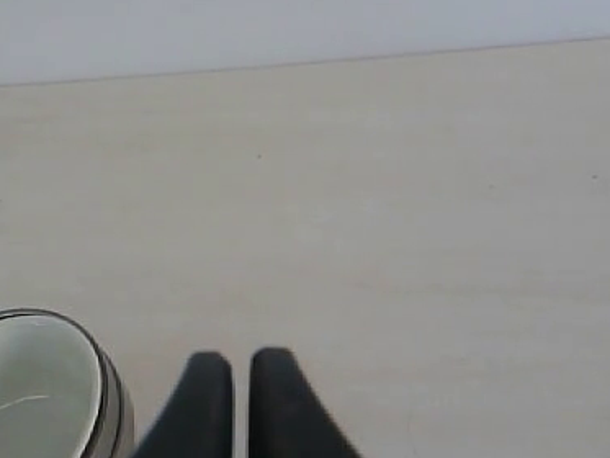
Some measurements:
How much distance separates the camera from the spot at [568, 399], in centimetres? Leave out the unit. 41.8
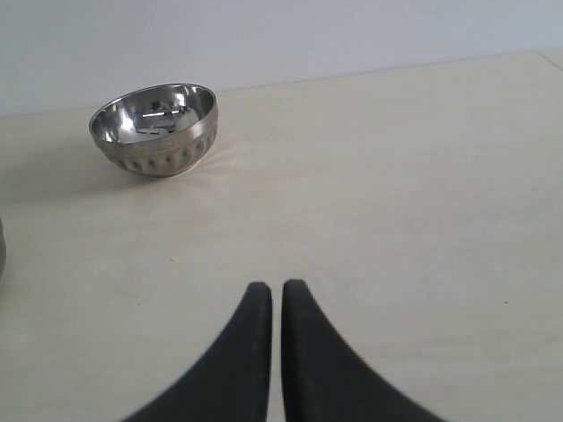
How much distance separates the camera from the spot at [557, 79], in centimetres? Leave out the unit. 57.0
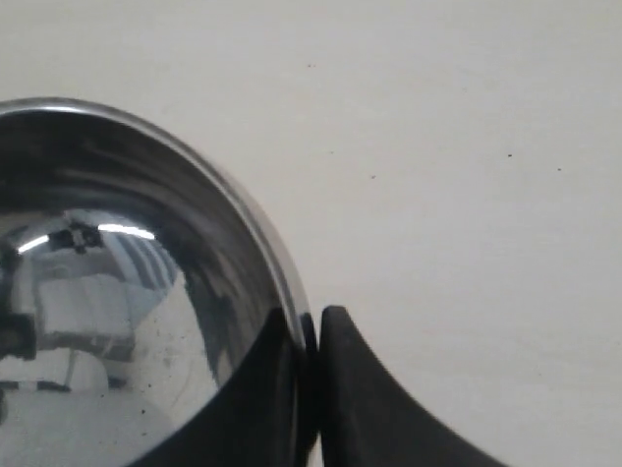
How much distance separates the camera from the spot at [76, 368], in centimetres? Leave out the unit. 14.5
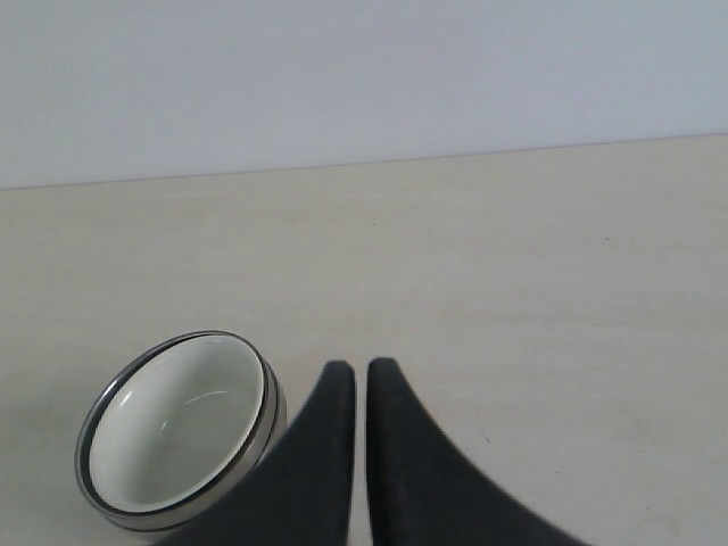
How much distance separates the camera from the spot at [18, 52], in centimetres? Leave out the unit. 69.1
